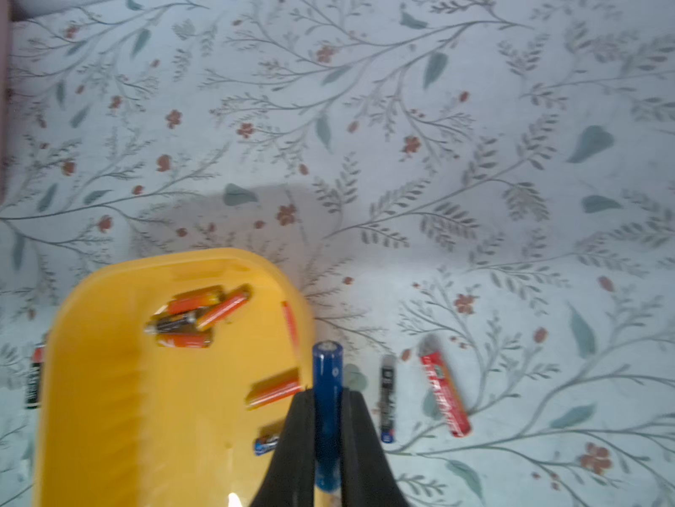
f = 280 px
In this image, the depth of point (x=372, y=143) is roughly 22 centimetres.
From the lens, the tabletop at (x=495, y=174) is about 21 centimetres away.
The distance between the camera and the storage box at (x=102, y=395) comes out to 19 centimetres.
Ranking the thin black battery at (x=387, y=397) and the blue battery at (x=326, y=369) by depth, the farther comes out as the thin black battery.
